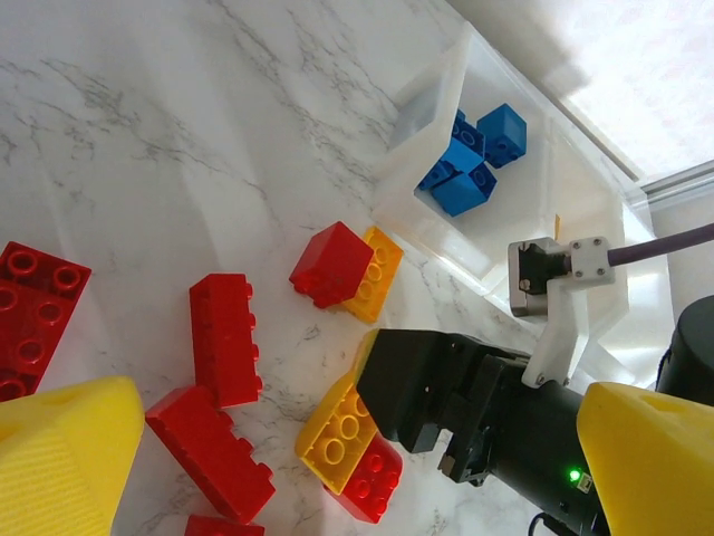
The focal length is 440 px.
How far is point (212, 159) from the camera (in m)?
0.26
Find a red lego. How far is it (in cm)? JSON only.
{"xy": [333, 262], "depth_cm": 25.9}
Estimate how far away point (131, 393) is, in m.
0.09
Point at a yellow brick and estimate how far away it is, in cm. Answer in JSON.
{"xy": [365, 306], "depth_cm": 29.4}
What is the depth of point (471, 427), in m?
0.19
